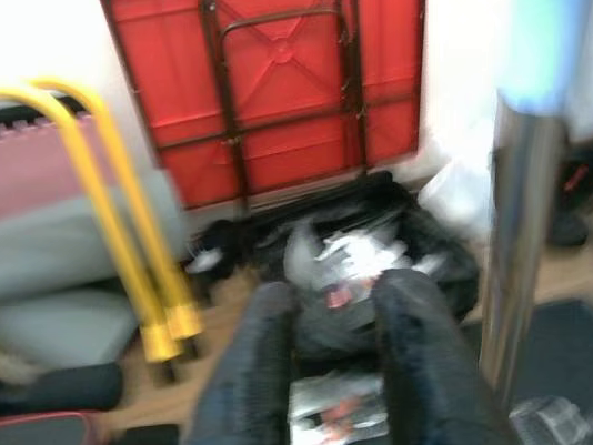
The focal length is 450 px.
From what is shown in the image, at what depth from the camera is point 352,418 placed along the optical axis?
36.11 inches

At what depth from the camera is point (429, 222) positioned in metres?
1.049

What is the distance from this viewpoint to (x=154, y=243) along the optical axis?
3.641ft

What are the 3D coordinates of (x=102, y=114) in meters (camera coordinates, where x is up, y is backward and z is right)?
(0.225, -0.933, -0.401)

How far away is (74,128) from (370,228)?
0.678m

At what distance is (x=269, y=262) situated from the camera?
100.5 cm

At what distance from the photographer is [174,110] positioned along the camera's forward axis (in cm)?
118.6

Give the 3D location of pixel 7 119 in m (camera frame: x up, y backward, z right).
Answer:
(0.248, -1.080, -0.691)

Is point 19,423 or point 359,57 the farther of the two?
point 359,57

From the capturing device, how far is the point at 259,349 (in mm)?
75

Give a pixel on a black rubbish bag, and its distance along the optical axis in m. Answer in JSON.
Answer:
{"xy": [371, 250], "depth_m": 1.039}

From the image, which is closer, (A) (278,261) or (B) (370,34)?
(A) (278,261)

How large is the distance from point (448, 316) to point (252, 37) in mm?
1171

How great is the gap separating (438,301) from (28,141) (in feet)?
4.059

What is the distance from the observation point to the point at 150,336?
3.780ft

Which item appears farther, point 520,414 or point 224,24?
point 224,24

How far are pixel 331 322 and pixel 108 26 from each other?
858mm

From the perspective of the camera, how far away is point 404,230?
107.1 cm
